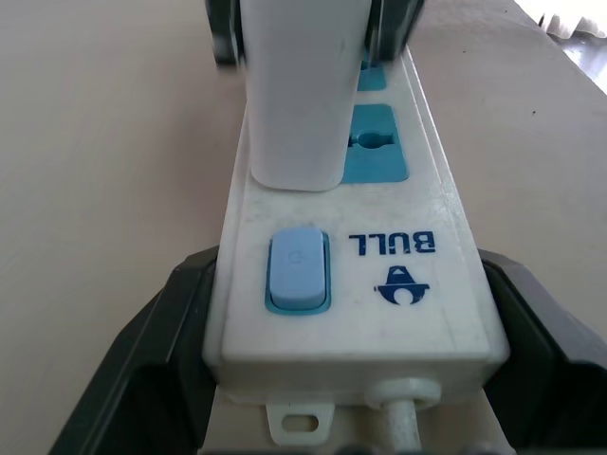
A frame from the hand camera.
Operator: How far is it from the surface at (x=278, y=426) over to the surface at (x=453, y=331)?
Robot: 46 mm
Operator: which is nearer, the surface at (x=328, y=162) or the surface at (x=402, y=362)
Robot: the surface at (x=402, y=362)
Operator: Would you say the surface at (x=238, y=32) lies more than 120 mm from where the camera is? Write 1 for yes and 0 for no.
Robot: 0
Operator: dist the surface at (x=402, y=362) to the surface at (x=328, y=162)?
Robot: 48 mm
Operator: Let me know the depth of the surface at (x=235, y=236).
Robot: 88 mm
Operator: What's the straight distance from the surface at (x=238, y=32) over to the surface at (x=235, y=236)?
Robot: 43 mm
